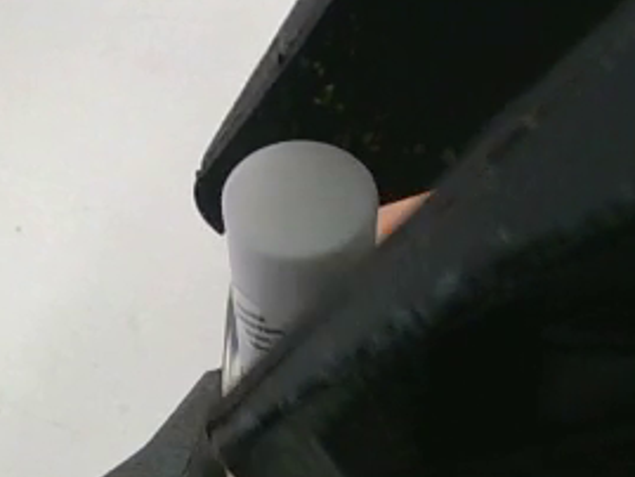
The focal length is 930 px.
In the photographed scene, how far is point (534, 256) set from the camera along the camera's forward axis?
2.20 inches

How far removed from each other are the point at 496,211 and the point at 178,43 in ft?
1.677

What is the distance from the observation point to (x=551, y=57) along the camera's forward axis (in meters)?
0.101

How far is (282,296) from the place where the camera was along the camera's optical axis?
0.098 metres

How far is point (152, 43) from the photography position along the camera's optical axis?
546mm

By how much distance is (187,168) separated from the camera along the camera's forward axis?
19.69 inches

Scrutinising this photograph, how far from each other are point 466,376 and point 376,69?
0.045 m

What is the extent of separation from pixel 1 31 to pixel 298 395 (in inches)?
19.76

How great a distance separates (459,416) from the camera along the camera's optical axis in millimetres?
70

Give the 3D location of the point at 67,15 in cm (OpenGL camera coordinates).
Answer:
(-14.6, 12.9, -54.6)

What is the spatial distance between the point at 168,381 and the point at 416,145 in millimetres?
341

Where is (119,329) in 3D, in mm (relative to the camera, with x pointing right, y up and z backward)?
(-95, -44, -442)

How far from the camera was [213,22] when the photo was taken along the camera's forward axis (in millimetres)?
562

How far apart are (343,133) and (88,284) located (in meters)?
0.365

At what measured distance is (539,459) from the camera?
0.072m

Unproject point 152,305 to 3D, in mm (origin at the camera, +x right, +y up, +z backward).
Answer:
(-80, -33, -451)

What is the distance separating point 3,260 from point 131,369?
85 millimetres

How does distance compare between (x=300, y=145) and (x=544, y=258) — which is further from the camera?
(x=300, y=145)

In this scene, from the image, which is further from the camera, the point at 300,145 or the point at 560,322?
the point at 300,145

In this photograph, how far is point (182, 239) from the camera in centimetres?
47.5
